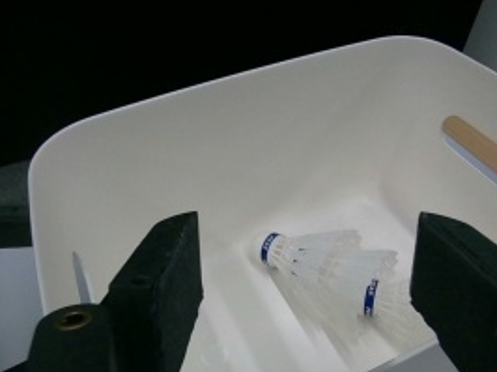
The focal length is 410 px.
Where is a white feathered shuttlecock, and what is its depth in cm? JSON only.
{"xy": [340, 286], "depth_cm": 26.8}
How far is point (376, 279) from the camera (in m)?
0.27
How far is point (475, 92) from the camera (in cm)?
25.1
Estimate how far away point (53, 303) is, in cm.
15.0
